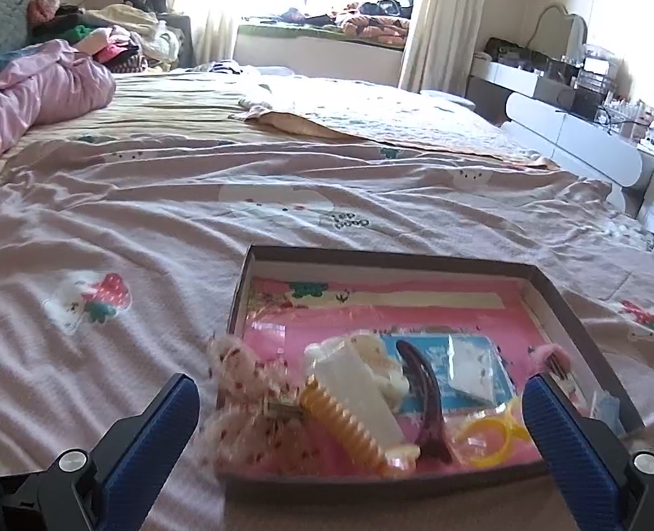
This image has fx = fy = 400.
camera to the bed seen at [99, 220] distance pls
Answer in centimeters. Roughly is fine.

Roughly 43 centimeters.

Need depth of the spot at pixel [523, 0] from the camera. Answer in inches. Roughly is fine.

I'd say 90 inches.

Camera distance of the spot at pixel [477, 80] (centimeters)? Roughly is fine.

It's about 254 centimeters away.

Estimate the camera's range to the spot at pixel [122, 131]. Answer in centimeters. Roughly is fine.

It's roughly 77 centimeters from the lens.

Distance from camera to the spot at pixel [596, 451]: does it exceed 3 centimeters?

yes

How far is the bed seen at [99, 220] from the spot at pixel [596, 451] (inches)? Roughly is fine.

Straight line: 20 inches.

